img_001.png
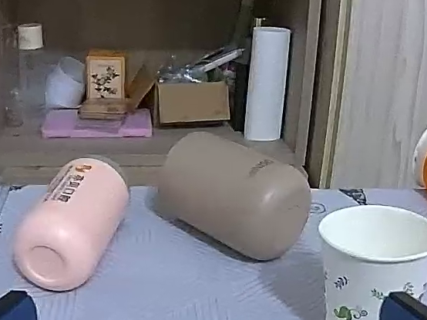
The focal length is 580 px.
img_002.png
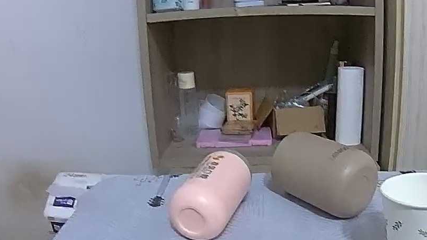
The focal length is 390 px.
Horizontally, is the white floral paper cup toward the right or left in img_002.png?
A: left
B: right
B
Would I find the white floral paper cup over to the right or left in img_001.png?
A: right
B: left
A
